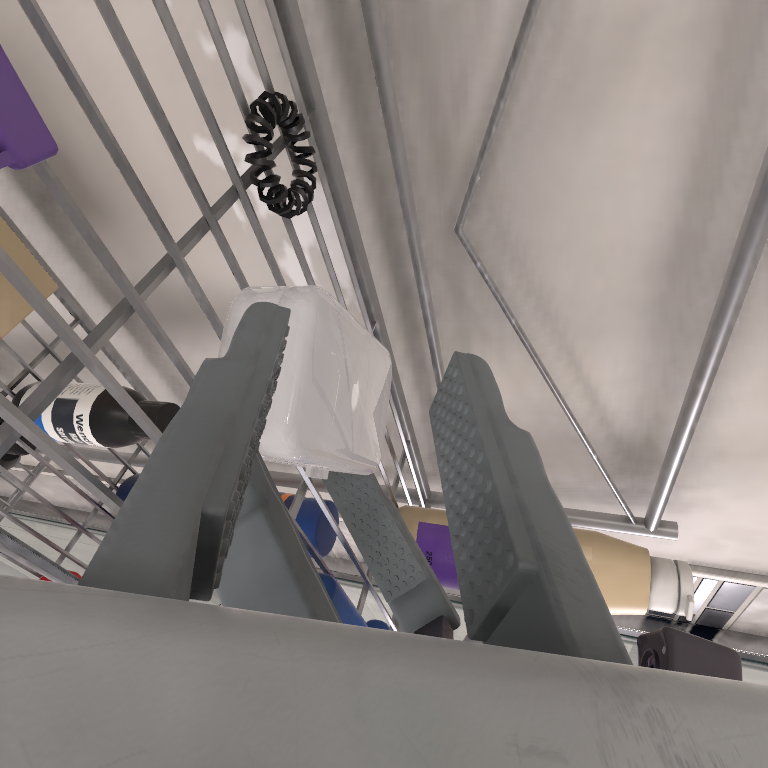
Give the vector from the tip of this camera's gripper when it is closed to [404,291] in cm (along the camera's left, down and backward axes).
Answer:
(-2.0, -5.2, -19.2)

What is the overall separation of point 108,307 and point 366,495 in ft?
1.117

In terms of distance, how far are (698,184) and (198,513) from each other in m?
0.275

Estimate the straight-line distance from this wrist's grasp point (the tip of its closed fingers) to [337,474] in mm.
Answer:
108

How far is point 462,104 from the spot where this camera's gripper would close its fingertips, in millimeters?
165

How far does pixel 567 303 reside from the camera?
0.310 metres

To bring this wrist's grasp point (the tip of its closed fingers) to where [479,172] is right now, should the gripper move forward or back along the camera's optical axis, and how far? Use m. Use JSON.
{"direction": "forward", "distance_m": 0.088}

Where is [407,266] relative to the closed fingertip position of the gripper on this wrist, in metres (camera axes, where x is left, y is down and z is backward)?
(-0.021, -0.066, -0.176)

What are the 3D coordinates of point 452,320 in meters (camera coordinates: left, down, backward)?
(-0.048, -0.045, -0.345)

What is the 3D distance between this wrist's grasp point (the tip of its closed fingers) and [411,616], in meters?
0.134

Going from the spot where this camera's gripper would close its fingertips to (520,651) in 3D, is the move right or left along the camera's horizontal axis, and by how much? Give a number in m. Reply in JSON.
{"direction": "right", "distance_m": 0.020}

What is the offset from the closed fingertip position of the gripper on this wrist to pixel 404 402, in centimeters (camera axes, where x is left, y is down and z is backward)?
(-2.2, 2.6, -23.4)

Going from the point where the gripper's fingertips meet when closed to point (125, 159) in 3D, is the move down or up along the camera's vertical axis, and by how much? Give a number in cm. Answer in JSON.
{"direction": "up", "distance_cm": 4.8}

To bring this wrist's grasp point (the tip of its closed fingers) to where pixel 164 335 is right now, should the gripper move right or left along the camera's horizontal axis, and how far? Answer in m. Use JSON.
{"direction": "left", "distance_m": 0.059}

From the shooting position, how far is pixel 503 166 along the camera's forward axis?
0.848ft

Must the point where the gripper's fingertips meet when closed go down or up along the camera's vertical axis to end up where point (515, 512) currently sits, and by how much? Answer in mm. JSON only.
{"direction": "down", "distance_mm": 34}

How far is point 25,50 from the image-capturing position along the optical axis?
28.1 cm

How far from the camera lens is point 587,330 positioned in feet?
1.054

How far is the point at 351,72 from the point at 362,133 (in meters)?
0.029

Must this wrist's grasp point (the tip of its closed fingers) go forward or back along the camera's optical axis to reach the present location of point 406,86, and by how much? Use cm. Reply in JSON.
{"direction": "forward", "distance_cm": 9.7}
